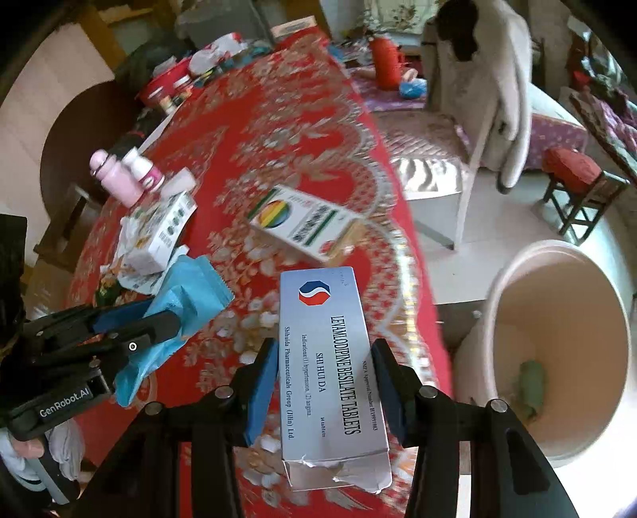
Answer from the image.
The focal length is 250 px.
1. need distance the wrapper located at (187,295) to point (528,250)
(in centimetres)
33.0 cm
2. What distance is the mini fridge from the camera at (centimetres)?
I'd need a view that shows the mini fridge, and this one doesn't.
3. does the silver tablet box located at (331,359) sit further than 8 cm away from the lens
Yes
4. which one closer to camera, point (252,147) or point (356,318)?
Point (356,318)
